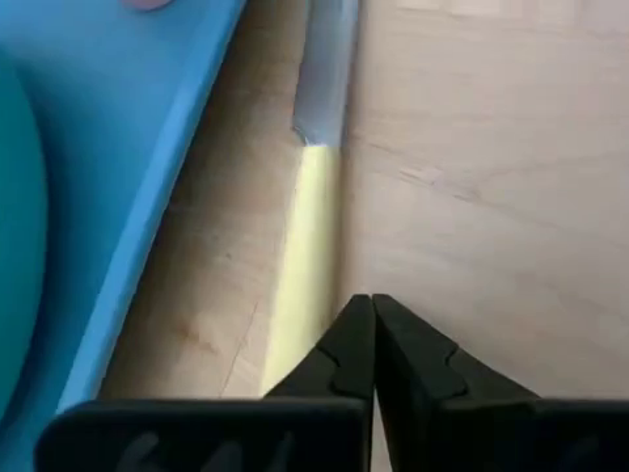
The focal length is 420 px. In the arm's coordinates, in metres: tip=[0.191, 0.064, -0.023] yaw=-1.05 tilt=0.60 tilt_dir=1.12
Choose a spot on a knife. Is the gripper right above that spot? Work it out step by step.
Knife: pixel (305, 224)
Where the gripper would land: (368, 309)
Offset right in the picture ≈ -0.012 m
Offset up in the picture ≈ 0.021 m
Picture right, in the arm's axes = (cos(yaw), sin(yaw)) = (cos(-1.05), sin(-1.05)) = (0.498, -0.867)
Picture up, in the arm's axes = (-sin(yaw), cos(yaw)) = (0.867, 0.498)
Move = offset right × picture right + offset up × picture up = -0.012 × (0.498, -0.867) + 0.021 × (0.867, 0.498) = (0.012, 0.021) m
Goal = tip + move = (0.191, 0.064) + (0.012, 0.021) = (0.203, 0.085) m
Distance to move = √(0.012² + 0.021²) = 0.024 m
Lined up (within 0.02 m)? 0.024 ≥ 0.02, so no
